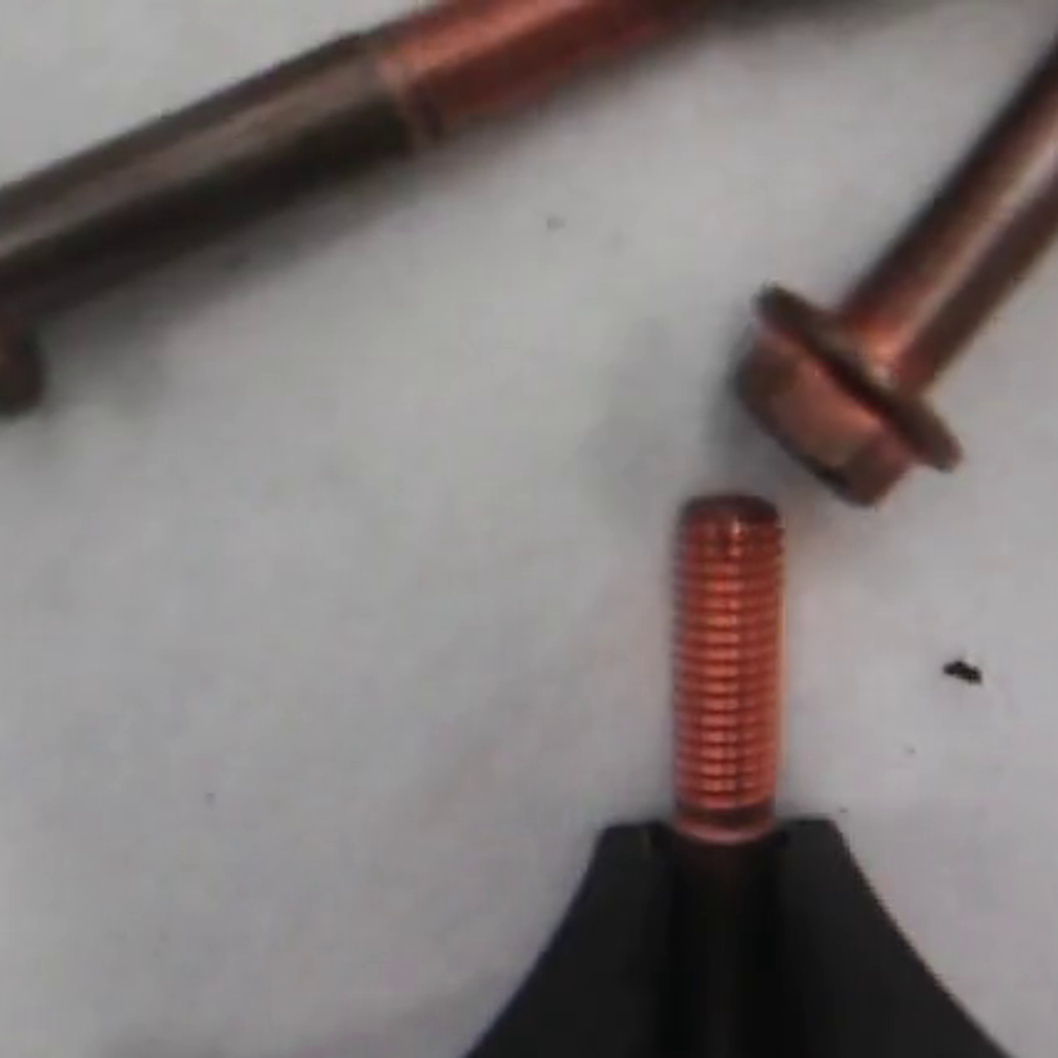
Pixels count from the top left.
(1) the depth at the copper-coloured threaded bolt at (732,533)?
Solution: It's about 9.9 cm away.
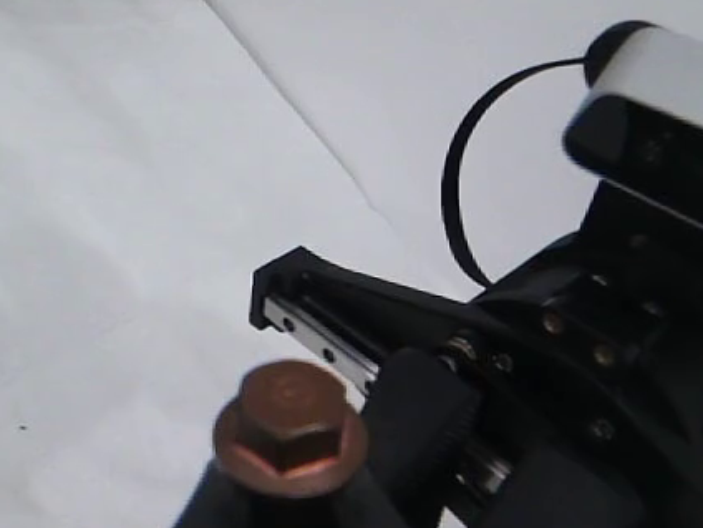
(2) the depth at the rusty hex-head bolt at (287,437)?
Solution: It's about 10.0 cm away.
